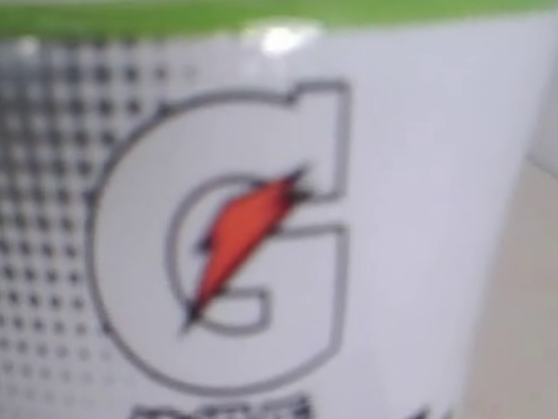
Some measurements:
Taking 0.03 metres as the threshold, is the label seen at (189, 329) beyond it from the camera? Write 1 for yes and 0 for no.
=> 1
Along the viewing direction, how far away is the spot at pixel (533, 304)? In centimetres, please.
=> 33.2
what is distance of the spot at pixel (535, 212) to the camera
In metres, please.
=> 0.393
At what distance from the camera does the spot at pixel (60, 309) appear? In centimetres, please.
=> 5.5
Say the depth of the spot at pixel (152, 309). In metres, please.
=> 0.055
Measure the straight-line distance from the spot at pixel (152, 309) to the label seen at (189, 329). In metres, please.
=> 0.003
